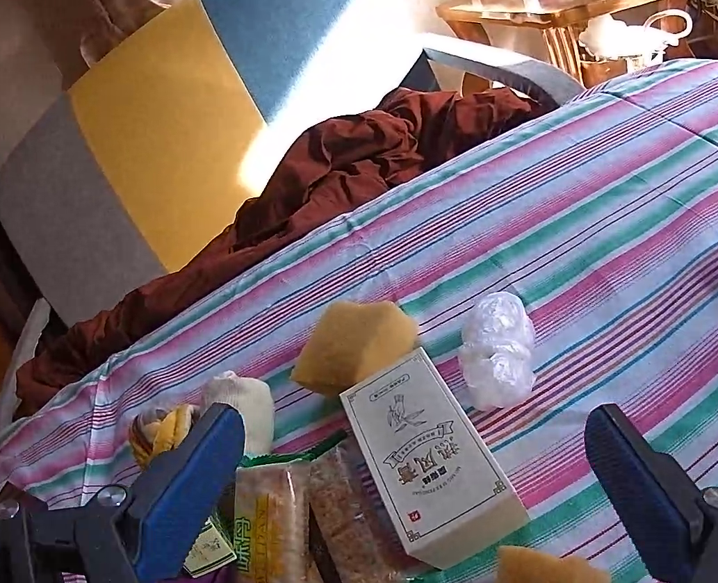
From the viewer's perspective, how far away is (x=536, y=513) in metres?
0.18

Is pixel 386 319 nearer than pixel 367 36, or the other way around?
pixel 386 319

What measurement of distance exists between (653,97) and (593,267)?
280 millimetres

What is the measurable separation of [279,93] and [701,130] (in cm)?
78.1

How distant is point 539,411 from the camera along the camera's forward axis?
8.49 inches

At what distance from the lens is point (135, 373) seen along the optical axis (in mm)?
408

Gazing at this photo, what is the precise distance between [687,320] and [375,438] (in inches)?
7.69

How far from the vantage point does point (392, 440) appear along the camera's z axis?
191mm

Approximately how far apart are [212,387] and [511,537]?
21.3 cm

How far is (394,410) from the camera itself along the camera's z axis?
0.20m

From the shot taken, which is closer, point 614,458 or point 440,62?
point 614,458

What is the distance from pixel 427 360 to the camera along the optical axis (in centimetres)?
21.5

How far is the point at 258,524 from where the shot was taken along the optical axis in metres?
0.20

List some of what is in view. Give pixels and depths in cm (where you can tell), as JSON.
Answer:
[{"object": "cream box", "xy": [429, 455], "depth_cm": 17.7}, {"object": "clear plastic wad", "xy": [495, 347]}]

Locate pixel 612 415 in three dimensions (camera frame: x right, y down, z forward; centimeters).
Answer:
(6.2, 3.2, 8.9)

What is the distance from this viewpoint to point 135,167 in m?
0.84

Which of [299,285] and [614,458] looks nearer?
[614,458]

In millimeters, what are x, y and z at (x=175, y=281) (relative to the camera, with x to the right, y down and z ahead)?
(-217, -11, 470)
